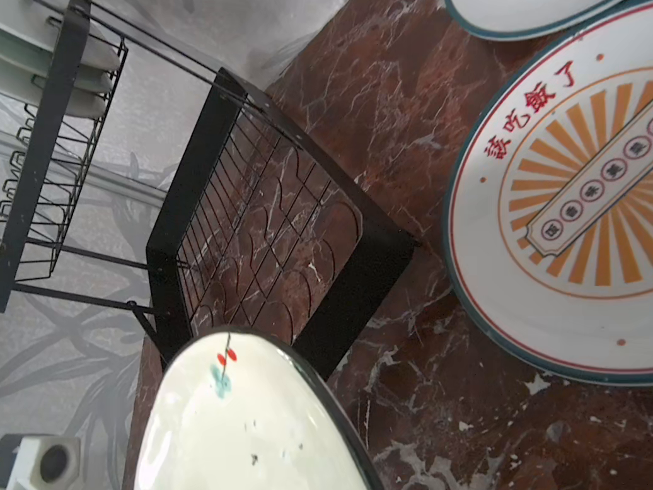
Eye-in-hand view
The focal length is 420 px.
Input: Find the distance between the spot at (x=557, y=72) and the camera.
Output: 266 mm
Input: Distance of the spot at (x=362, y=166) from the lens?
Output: 402 mm
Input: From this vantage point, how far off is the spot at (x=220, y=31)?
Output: 576 mm
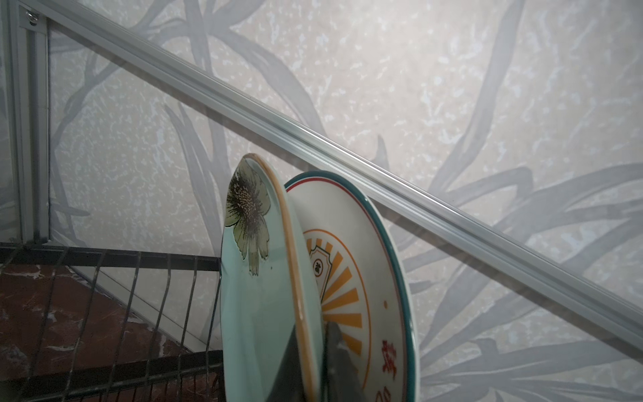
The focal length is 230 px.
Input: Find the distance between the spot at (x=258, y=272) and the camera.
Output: 184 mm
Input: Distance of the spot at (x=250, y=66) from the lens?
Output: 280 mm
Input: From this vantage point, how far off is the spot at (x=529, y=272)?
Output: 231 mm
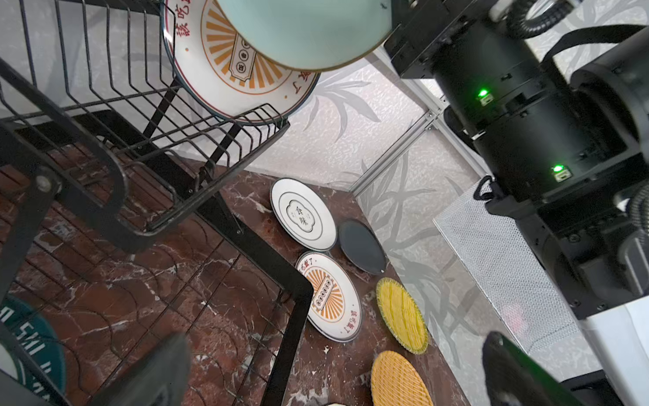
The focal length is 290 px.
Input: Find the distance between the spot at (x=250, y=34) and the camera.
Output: 265 mm
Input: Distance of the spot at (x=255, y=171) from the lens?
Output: 739 mm
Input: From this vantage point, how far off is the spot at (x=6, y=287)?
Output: 193 mm
